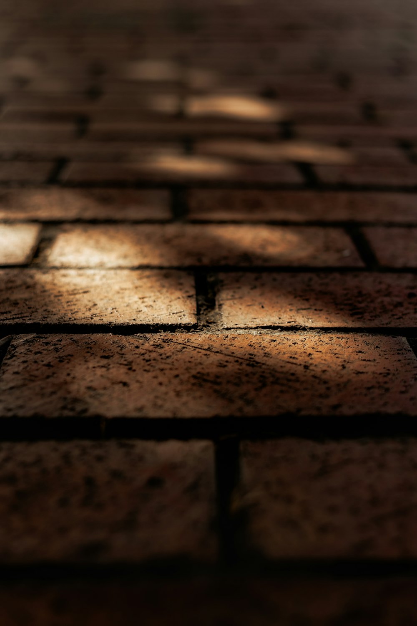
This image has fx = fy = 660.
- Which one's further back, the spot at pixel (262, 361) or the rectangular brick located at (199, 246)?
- The rectangular brick located at (199, 246) lies farther out.
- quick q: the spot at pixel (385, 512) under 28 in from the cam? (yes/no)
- Yes
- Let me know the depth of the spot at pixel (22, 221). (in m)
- I'd estimate 0.445 m.
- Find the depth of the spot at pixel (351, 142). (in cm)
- About 56.8 cm from the camera.
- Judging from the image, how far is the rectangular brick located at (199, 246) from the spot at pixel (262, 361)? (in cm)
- About 11.2 cm apart.
